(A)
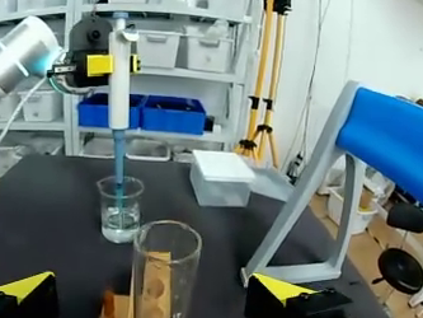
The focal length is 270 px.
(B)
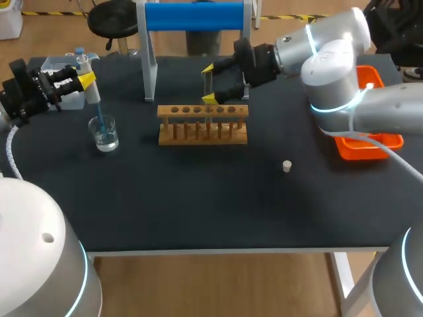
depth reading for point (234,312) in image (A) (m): 0.3
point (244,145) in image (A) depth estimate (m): 1.8
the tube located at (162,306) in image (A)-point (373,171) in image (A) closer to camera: tube located at (162,306) in image (A)
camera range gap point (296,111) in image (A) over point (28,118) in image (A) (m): 0.9
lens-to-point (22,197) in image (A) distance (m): 0.4
